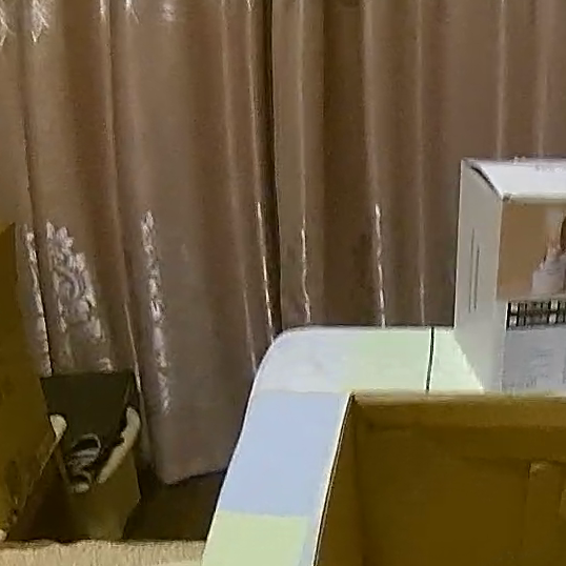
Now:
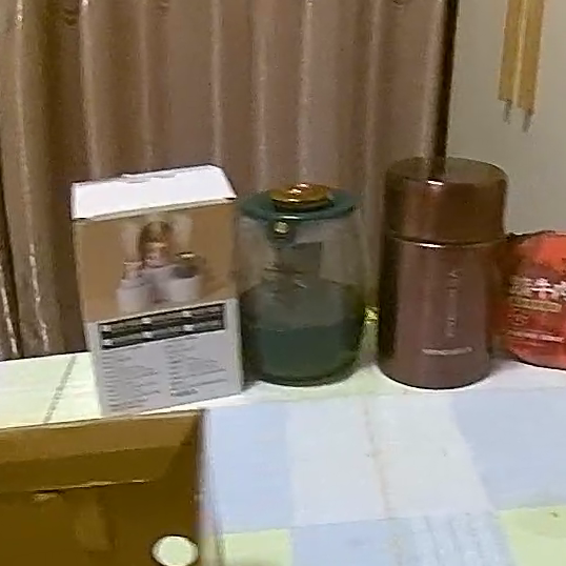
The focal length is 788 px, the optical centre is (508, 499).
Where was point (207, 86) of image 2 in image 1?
[490, 82]
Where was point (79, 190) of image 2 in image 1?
[489, 169]
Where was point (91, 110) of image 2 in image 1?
[370, 94]
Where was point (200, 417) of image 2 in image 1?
out of view
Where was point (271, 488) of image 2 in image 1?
out of view
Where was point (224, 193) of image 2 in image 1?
out of view
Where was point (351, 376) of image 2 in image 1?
out of view
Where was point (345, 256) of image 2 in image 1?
out of view
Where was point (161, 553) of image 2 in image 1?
out of view
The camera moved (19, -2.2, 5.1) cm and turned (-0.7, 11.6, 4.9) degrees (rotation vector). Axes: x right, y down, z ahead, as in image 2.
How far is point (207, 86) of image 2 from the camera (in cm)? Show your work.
In image 1: (490, 82)
Lens distortion: too large to triangulate
Depth ≈ 125.1 cm
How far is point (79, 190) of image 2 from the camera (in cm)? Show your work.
In image 1: (489, 169)
Lens distortion: too large to triangulate
Depth ≈ 55.1 cm
